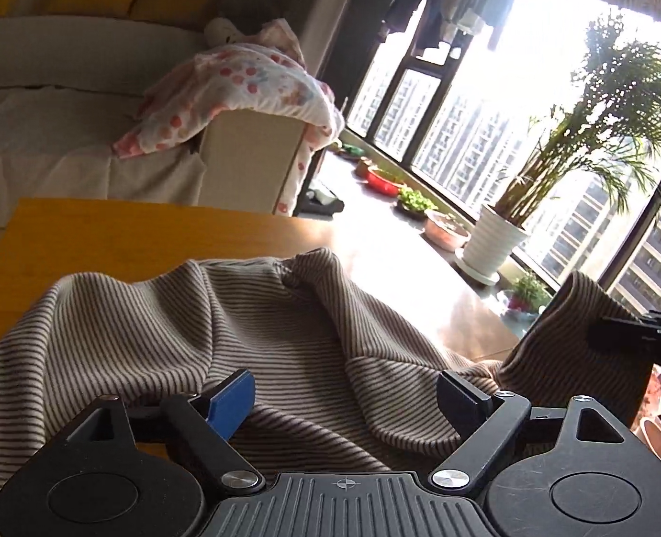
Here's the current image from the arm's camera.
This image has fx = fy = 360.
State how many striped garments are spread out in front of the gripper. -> There is one striped garment.
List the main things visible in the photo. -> A striped garment, a wooden table, a sofa, a spotted cover, potted plants, windows, buildings outside and a black gripper with a blue pad are in view.
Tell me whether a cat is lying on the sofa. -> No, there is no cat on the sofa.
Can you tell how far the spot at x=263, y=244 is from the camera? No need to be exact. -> 15 in
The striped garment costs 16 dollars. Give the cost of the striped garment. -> 16 dollars
